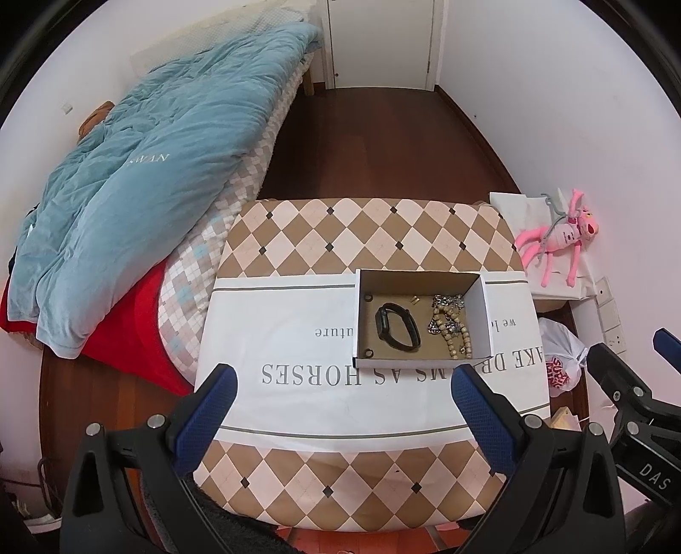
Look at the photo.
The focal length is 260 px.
Input: Is the black smartwatch at pixel 397,326 or is the open cardboard box at pixel 483,315 the farther one from the camera?
Output: The black smartwatch
Input: Does the checked tablecloth at pixel 324,239 fall at a range of less than 300 mm from the camera? (yes/no)
Output: No
Input: At what distance from the camera does pixel 173,463 appear in millimetres?
Output: 53 mm
Input: Can you tell me which is farther away, pixel 406,337 or pixel 360,121?
Output: Pixel 360,121
